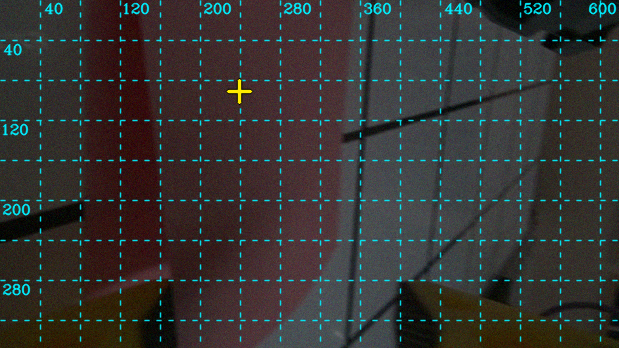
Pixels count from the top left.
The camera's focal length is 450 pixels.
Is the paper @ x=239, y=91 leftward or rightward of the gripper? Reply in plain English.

Pretty sure it's left.

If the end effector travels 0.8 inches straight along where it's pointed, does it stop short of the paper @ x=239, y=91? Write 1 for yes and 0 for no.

1

